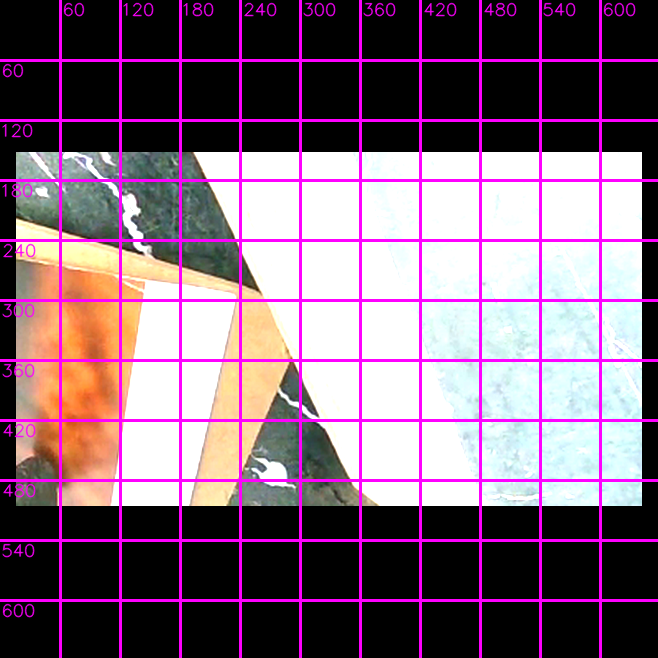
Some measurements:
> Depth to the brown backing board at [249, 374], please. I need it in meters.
0.14
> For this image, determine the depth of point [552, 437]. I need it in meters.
0.15
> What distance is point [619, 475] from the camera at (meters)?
0.16
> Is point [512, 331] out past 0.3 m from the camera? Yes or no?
no
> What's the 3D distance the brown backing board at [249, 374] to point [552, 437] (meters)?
0.06
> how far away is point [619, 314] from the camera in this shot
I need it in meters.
0.14
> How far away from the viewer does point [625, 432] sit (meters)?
0.15
